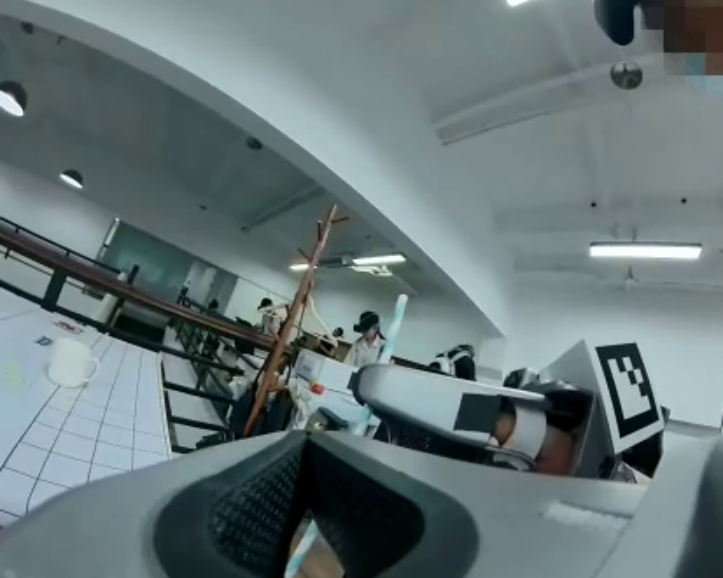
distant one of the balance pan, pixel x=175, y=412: can't see any balance pan
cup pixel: x=70, y=365
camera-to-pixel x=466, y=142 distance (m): 2.6
